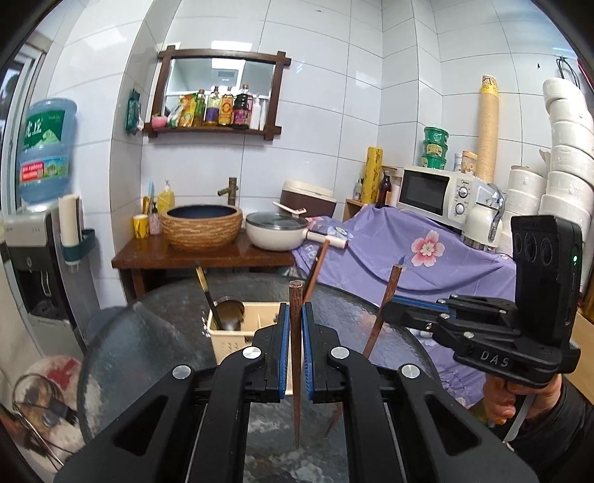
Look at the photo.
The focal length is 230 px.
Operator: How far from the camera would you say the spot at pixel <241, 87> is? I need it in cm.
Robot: Looks like 101.9 centimeters.
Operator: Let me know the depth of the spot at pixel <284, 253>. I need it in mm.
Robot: 983 millimeters.
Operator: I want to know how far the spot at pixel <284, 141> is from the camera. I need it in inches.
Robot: Depth: 47.8 inches.
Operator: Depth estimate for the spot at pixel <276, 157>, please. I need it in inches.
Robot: Its depth is about 48.6 inches.
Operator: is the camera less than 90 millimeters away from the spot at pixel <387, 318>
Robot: No
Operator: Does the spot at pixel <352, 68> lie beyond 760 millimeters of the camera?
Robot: Yes
